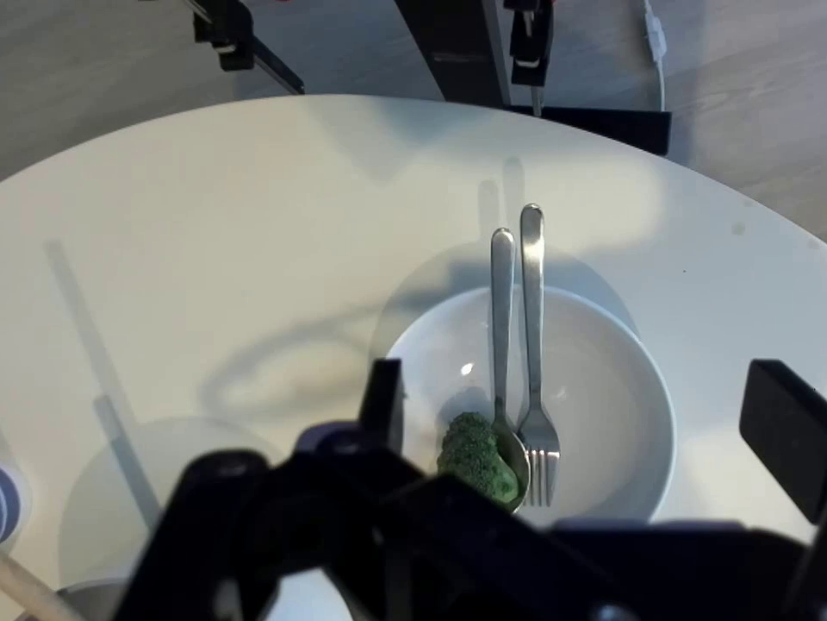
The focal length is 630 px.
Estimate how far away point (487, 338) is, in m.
0.42
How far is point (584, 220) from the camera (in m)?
0.41
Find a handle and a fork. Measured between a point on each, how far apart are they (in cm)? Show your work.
Handle: at (530, 214), depth ~ 40.4 cm
Fork: at (537, 429), depth ~ 41.6 cm
Offset across the image ~ 14.0 cm
Depth offset = 41.6 - 40.4 = 1.2 cm
Total distance = sqrt(offset across the image**2 + depth offset**2) = sqrt(14.0**2 + 1.2**2) = 14.1 cm
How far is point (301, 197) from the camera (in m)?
0.43
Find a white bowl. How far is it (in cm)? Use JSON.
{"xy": [606, 398], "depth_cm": 41.1}
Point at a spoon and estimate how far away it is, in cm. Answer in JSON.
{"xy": [511, 449], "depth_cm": 41.3}
